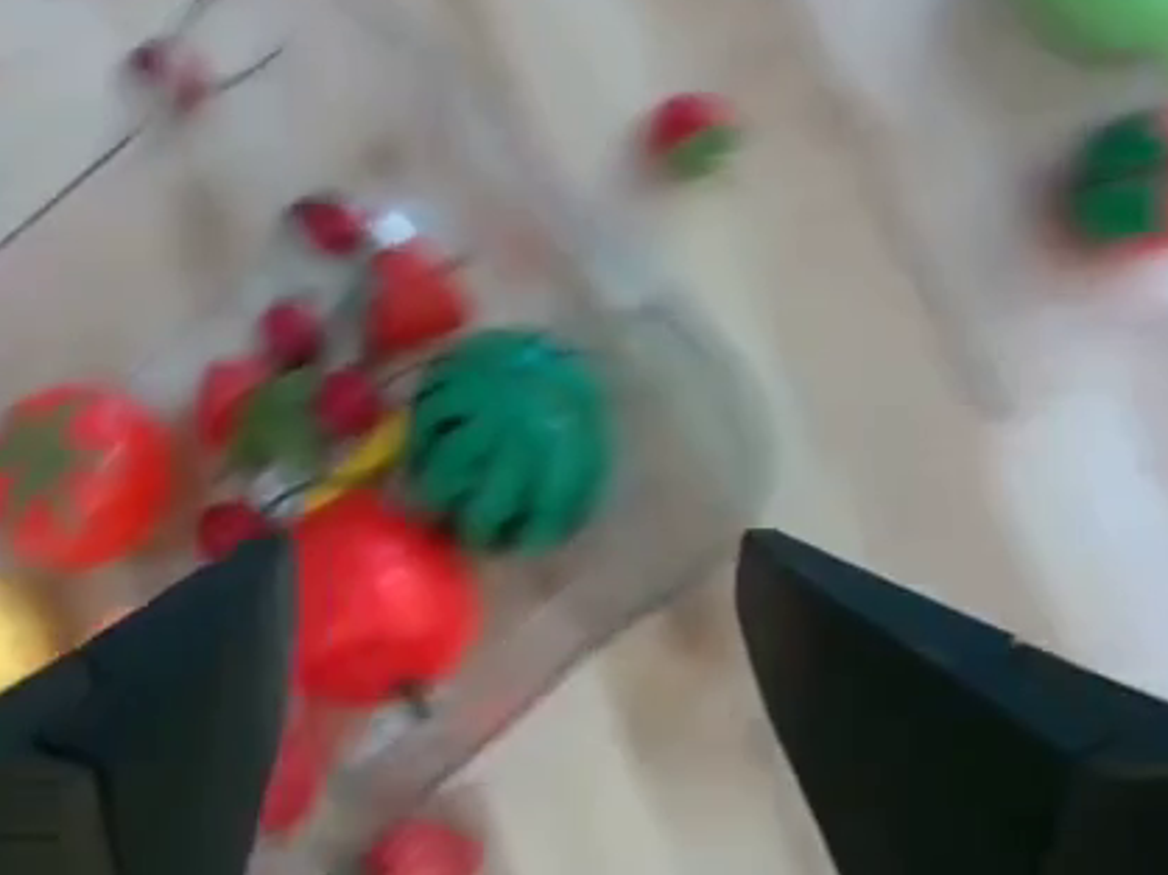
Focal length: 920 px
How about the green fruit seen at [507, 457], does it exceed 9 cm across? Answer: Nope
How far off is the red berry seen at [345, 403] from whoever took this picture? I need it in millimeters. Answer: 272 mm
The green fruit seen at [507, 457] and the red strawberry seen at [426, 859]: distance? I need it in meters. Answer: 0.118 m
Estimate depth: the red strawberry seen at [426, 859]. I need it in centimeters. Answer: 25.4 cm
